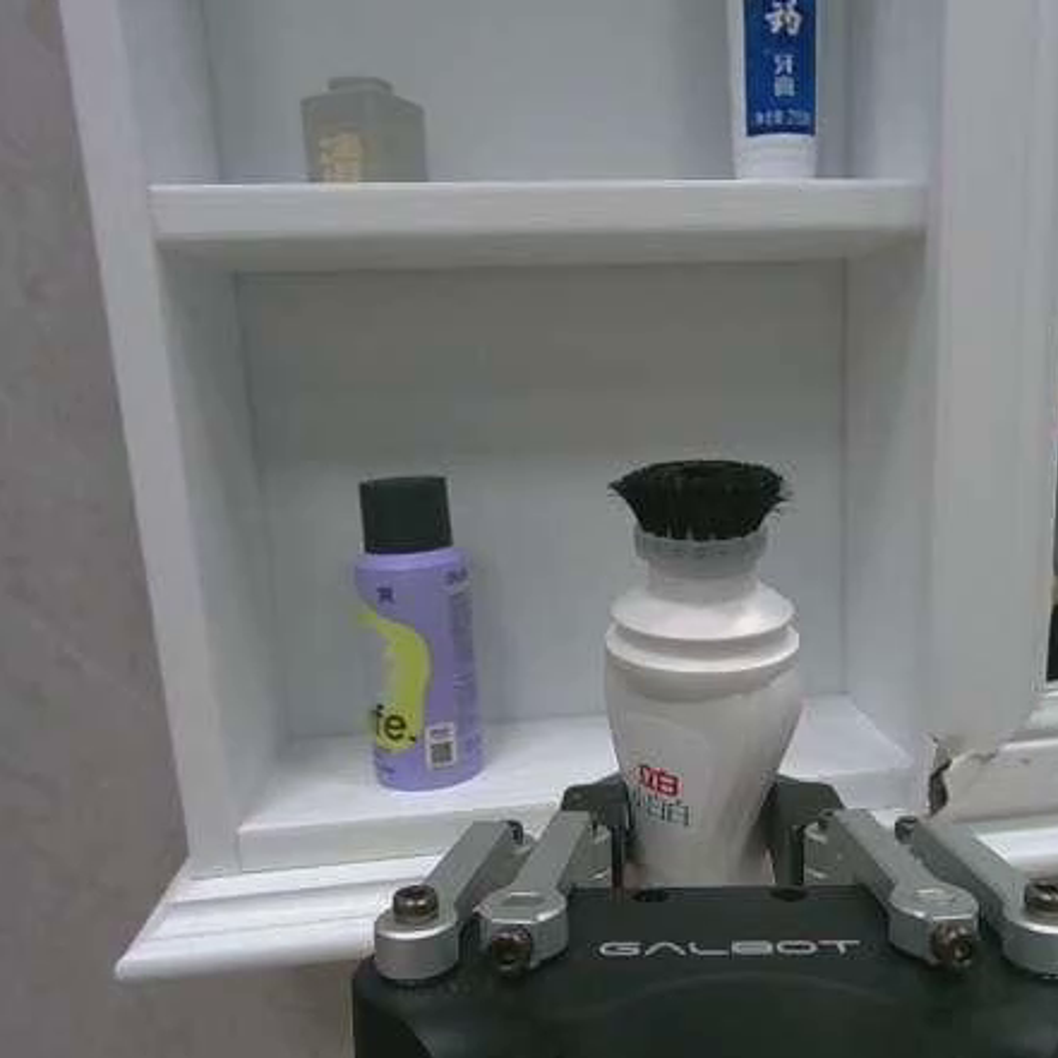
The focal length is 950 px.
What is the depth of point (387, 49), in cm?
36.3
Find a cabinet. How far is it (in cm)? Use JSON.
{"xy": [529, 217], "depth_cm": 30.0}
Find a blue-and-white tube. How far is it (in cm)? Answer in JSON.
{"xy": [778, 82], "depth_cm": 34.6}
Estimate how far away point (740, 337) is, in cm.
40.7
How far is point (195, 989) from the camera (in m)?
0.436
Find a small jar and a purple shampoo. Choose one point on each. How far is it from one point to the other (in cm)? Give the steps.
Small jar: pixel (363, 133), depth ≈ 32.0 cm
Purple shampoo: pixel (418, 634), depth ≈ 34.3 cm
Offset across the image ≈ 17.3 cm
Depth offset = 34.3 − 32.0 = 2.3 cm
Straight-line distance = √(offset across the image² + depth offset²) = √(17.3² + 2.3²) = 17.5 cm
